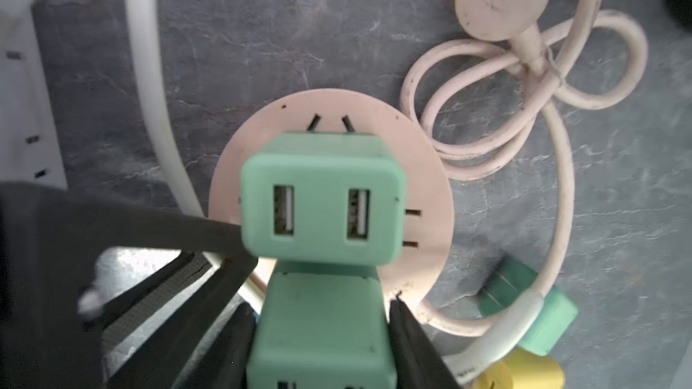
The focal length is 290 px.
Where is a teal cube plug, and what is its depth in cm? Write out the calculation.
Position in the image: (353, 186)
Opposite edges: (240, 194), (405, 201)
Size in the image = √((405 − 240)² + (201 − 194)²) = 165 px
Actual size ≈ 3.8 cm
Depth = focal length × actual size / size in the image = 290 × 3.8 / 165 = 6.7 cm
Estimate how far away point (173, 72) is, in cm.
13.1
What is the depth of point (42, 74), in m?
0.122
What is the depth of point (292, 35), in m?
0.139
